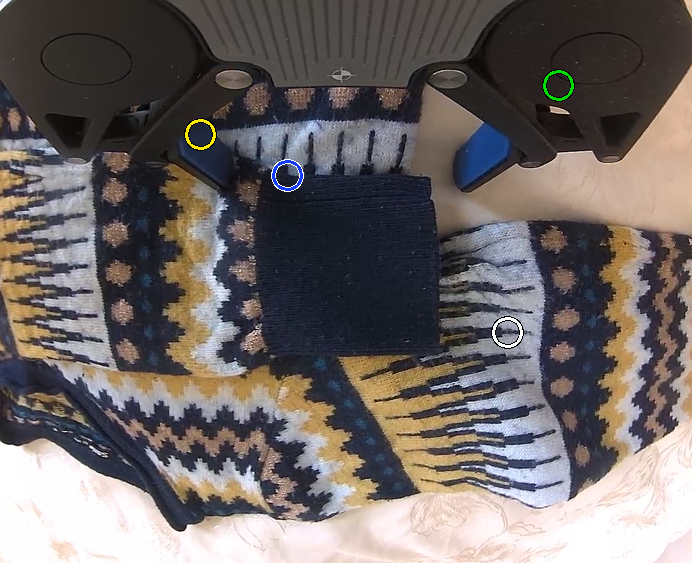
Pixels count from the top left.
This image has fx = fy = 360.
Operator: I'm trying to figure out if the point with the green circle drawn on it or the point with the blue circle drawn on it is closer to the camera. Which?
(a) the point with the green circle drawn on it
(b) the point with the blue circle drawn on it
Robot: (a)
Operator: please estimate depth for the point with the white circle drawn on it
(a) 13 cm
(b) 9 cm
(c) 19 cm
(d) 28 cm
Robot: (a)
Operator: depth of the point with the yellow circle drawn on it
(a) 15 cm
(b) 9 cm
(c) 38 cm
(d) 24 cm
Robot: (b)
